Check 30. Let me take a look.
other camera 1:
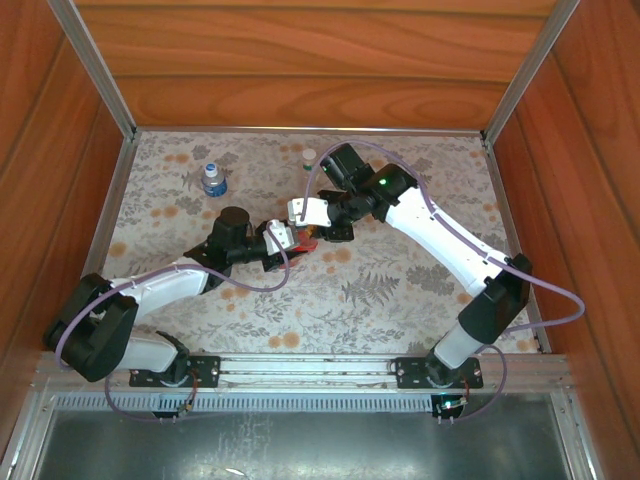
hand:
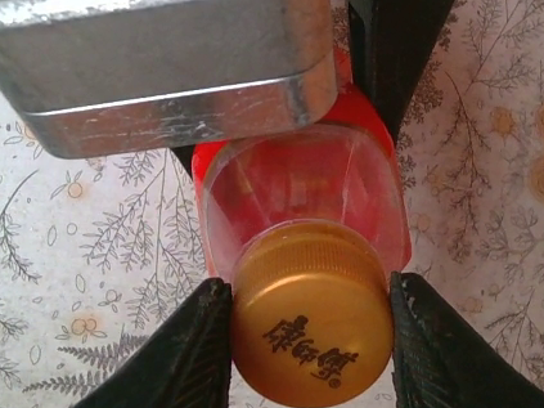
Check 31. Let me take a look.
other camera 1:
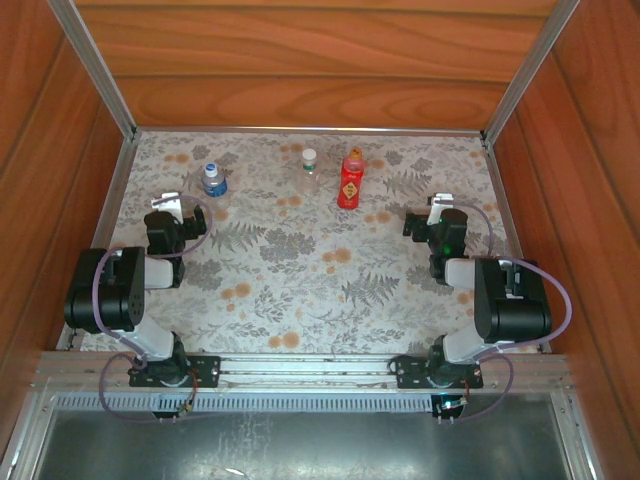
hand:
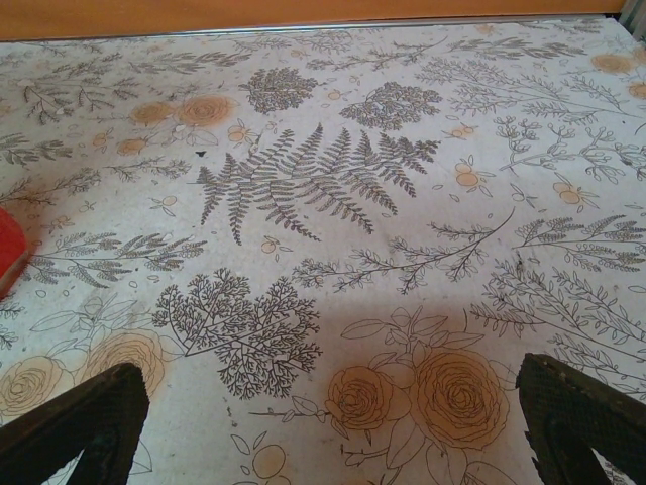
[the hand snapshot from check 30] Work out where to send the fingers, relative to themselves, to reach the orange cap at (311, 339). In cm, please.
Right: 0.0 centimeters; down: 0.1 centimeters; back: 0.9 centimeters.

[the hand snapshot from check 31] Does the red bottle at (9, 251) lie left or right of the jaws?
Left.

